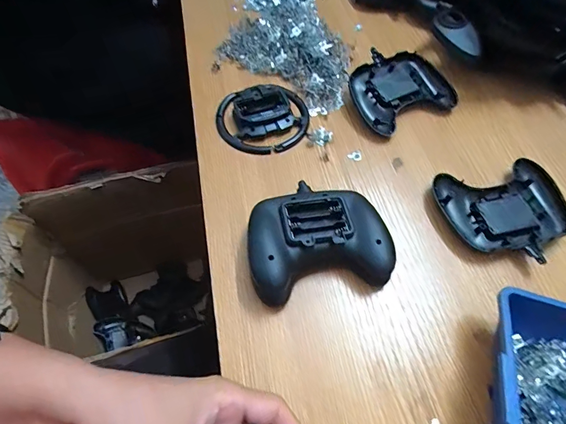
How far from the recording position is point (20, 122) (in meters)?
0.654

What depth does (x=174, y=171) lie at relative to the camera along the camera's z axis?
0.744 metres

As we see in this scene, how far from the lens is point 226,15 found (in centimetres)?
72.7

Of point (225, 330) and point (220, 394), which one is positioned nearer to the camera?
point (220, 394)

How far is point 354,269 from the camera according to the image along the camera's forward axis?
12.63 inches

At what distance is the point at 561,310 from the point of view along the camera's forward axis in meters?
0.283

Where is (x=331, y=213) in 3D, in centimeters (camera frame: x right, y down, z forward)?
(4.3, 0.2, 32.8)

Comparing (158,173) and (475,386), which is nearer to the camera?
(475,386)

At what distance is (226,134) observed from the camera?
0.407m

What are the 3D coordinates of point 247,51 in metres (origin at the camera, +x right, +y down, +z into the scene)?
(-0.046, -0.206, 0.472)

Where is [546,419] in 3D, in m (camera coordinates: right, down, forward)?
(0.190, 0.150, 0.266)

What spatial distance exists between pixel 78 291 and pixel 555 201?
993mm

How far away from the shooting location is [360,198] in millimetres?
338

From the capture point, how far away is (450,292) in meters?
0.329

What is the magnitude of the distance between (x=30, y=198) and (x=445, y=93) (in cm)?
71.2

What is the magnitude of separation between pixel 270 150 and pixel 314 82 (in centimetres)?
11.3

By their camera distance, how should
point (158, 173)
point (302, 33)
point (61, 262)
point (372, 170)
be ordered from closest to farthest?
point (372, 170), point (302, 33), point (158, 173), point (61, 262)

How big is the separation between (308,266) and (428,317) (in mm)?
111

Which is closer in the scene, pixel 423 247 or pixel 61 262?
pixel 423 247

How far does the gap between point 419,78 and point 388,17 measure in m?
0.152

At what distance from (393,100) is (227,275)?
0.277 m

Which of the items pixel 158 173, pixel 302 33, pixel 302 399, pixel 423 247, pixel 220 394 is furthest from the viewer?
pixel 158 173

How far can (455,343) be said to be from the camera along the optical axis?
0.307 m
